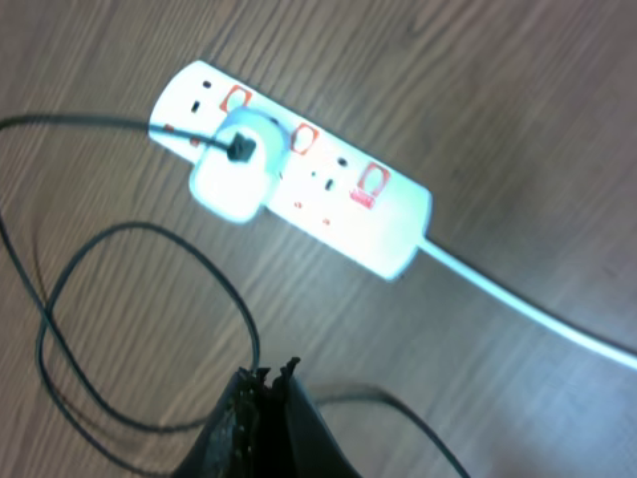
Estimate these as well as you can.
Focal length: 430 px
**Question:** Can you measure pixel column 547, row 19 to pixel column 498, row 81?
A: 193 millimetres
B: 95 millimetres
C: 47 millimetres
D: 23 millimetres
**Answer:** C

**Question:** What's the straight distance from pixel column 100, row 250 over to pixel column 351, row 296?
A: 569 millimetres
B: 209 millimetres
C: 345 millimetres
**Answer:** B

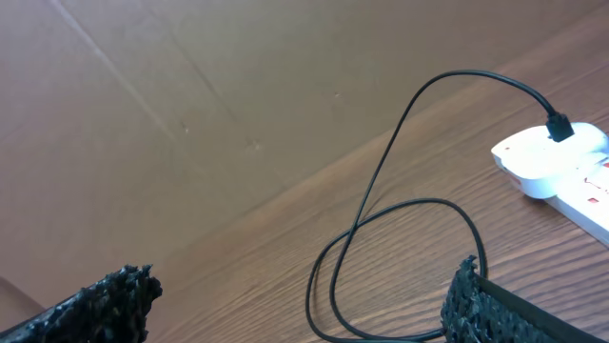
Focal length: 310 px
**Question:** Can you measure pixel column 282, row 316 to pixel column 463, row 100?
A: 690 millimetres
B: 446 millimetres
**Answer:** B

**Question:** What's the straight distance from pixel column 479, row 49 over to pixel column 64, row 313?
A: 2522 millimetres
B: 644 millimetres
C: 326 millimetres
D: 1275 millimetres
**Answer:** B

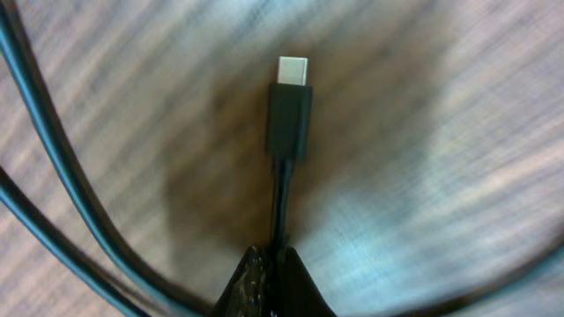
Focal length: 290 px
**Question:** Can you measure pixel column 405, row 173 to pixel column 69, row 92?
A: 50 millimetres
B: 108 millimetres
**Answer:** B

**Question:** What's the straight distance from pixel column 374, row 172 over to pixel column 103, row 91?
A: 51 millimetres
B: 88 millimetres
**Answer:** B

